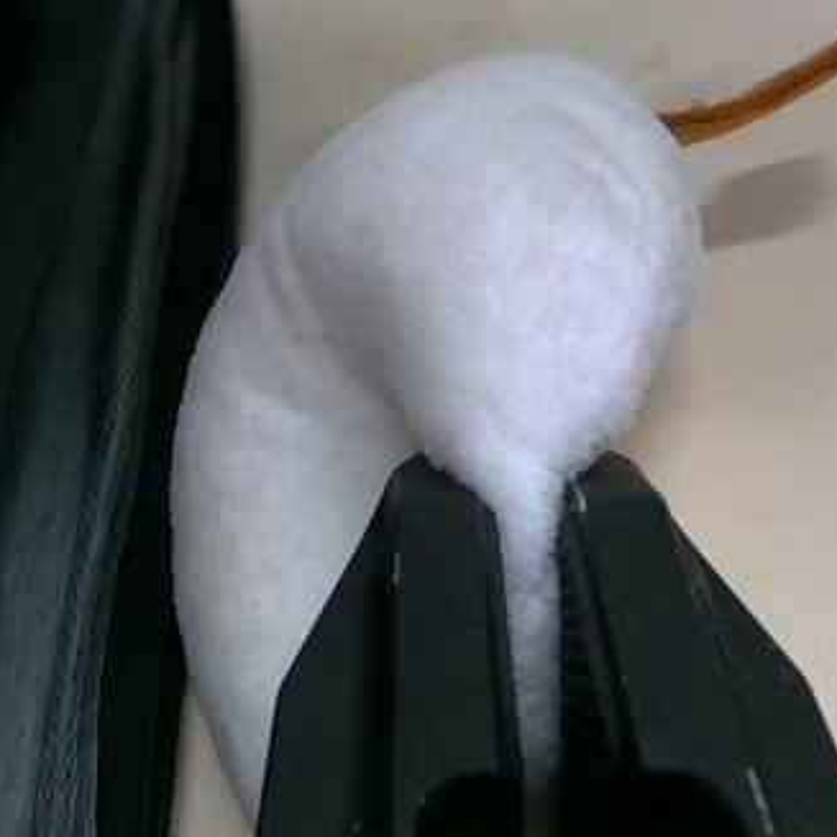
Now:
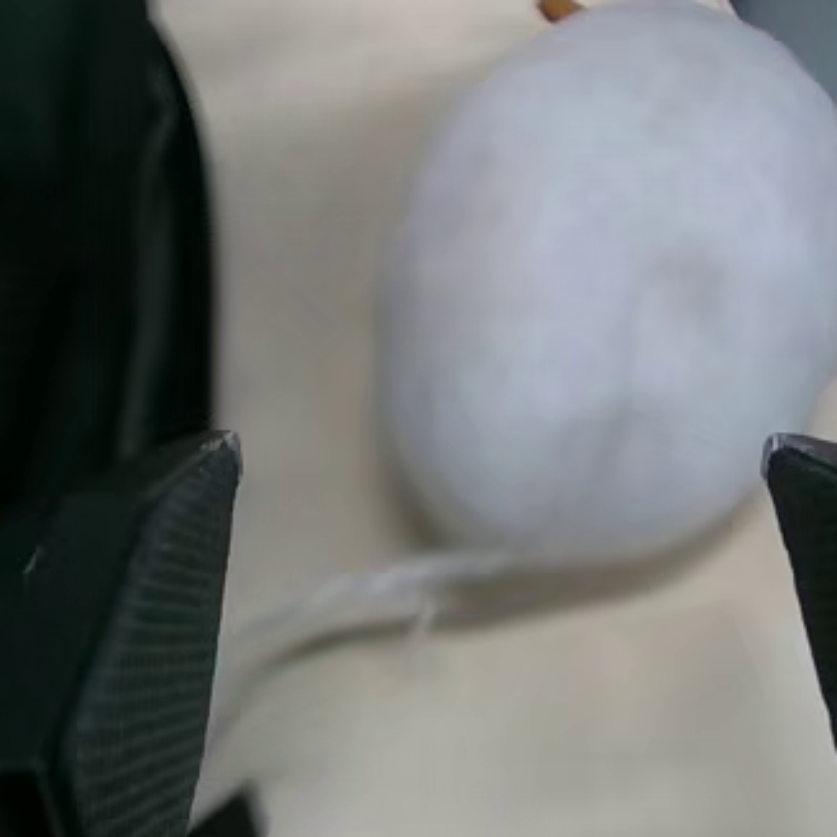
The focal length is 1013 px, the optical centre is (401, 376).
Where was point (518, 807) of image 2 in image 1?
hidden
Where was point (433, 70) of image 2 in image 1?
out of view
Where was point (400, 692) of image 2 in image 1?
hidden
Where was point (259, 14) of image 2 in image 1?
out of view
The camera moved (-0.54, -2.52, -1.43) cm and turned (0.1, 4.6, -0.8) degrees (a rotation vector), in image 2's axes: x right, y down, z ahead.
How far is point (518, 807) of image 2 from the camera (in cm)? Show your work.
Match in image 1: hidden, so can't triangulate
Depth ~ 12.4 cm
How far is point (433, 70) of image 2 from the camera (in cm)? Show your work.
Match in image 1: out of view, so can't triangulate
Depth ~ 20.4 cm
